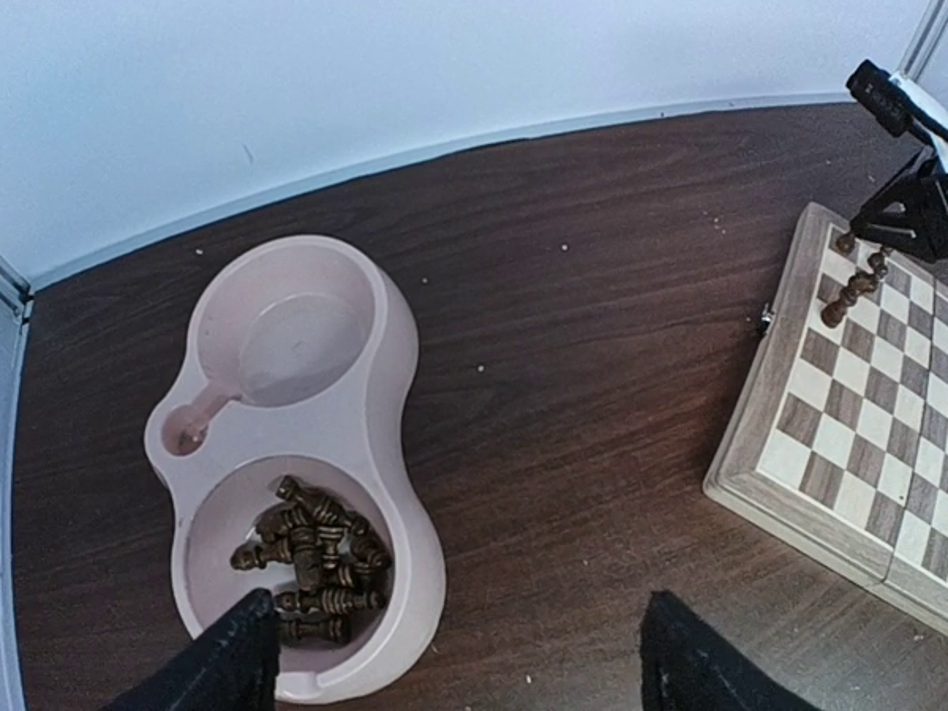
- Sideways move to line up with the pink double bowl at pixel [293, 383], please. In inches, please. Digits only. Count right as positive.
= -4.5
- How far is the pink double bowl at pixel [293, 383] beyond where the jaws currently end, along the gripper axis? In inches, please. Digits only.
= 9.6
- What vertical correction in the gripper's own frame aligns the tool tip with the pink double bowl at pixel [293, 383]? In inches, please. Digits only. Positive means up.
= -3.1
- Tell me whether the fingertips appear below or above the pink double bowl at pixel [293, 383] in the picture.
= below
